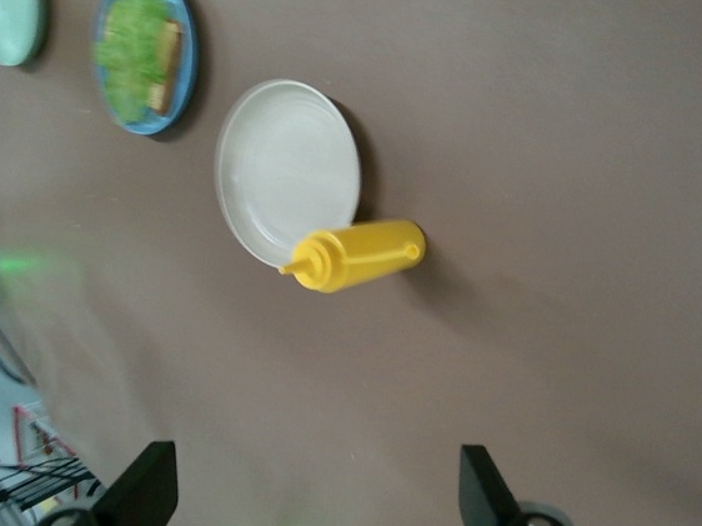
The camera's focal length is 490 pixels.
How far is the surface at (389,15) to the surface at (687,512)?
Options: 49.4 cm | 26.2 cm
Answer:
49.4 cm
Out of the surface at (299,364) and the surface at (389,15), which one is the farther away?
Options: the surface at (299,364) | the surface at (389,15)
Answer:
the surface at (299,364)
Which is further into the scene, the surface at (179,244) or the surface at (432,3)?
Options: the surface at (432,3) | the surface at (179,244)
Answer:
the surface at (179,244)
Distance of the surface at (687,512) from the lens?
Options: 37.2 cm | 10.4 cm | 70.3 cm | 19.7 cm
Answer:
37.2 cm
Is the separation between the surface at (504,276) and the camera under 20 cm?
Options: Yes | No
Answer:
No
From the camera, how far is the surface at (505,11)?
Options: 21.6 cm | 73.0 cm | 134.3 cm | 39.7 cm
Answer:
39.7 cm
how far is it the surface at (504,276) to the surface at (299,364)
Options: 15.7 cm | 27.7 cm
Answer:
27.7 cm
